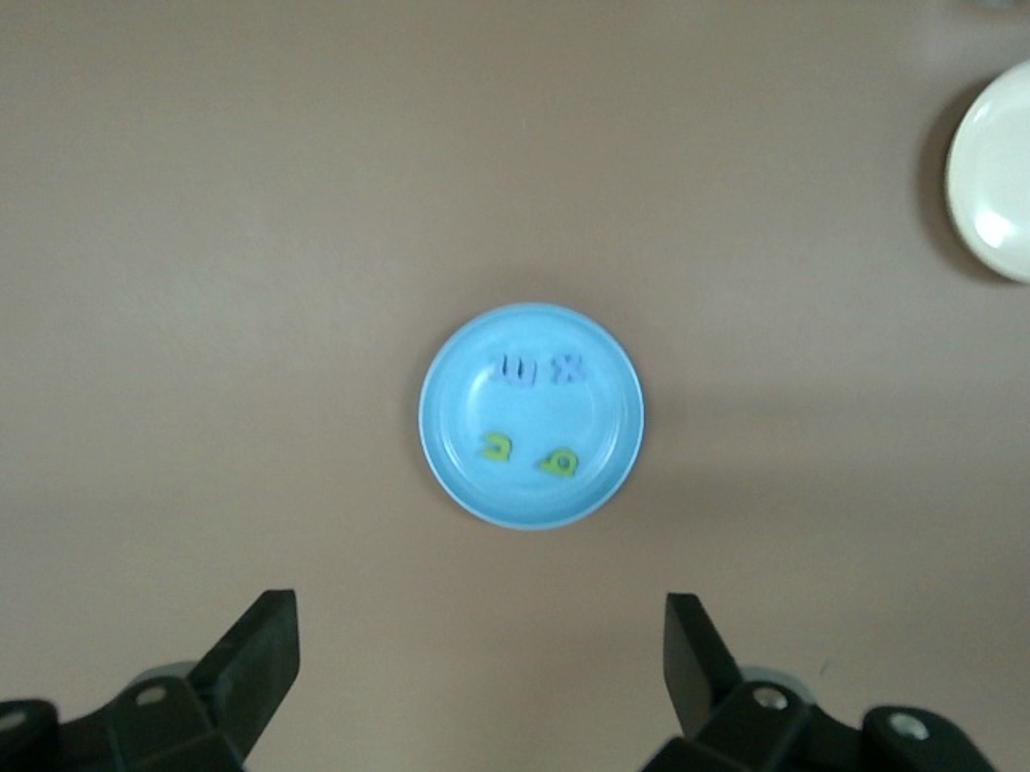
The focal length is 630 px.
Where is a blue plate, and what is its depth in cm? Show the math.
Location: (531, 409)
Endpoints: (531, 304), (531, 528)
Size in pixels = 528 - 304 = 224 px
Actual size ≈ 20.0 cm
Distance from the camera = focal length · actual size / size in pixels = 630 · 20.0 / 224 = 56.2 cm
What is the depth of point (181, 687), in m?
0.11
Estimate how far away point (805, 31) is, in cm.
57.0
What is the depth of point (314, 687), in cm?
58.6
